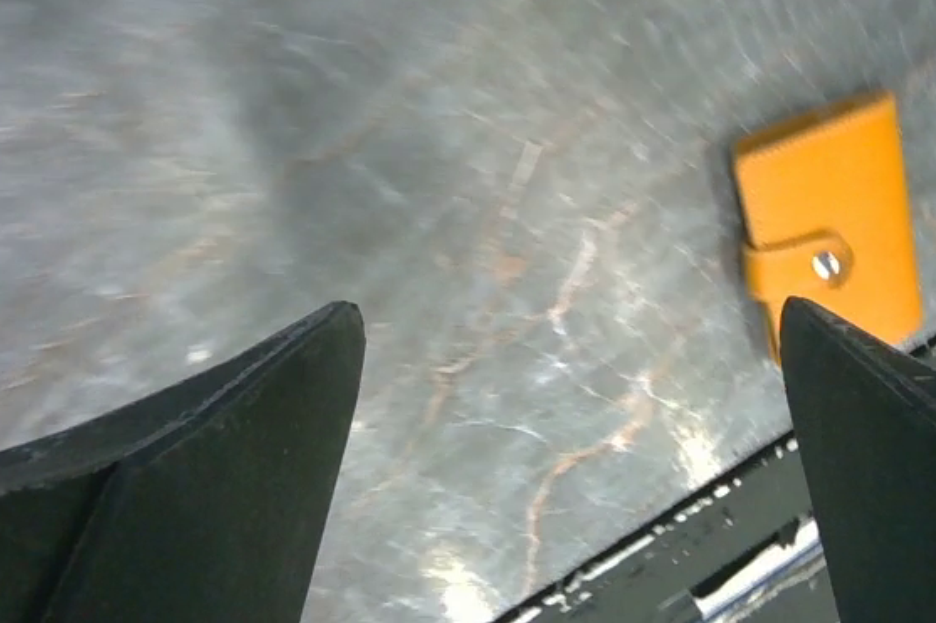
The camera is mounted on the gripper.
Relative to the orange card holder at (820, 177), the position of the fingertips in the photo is lower.
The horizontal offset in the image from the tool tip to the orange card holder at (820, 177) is 10 cm to the right.
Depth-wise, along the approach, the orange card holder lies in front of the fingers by 11 cm.
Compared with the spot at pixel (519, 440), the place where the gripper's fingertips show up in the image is higher.
